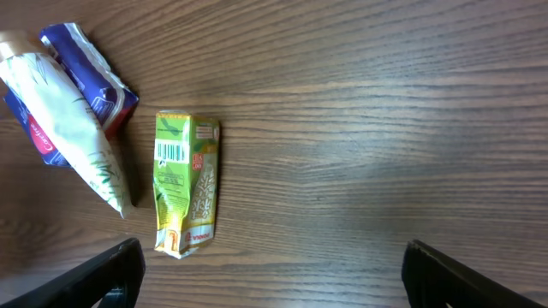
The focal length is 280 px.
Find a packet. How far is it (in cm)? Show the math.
Pixel: (187, 133)
Edges: (180, 258), (188, 114)
Span in the image = sqrt((188 - 180)**2 + (258 - 114)**2) = 144 px
Physical span ~ 13.2 cm
Depth = focal length * physical span / span in the image = 280 * 13.2 / 144 = 25.7 cm
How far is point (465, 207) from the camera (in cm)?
21.5
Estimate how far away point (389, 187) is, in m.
0.235
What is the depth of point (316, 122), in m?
0.257
